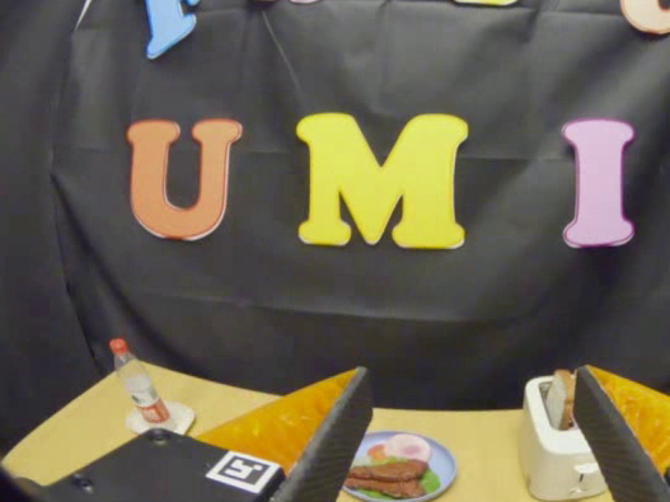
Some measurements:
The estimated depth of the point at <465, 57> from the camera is 67.5 cm.
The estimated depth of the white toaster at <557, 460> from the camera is 40.6 cm.
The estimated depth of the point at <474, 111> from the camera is 70.2 cm.
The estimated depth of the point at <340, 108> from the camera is 75.8 cm.
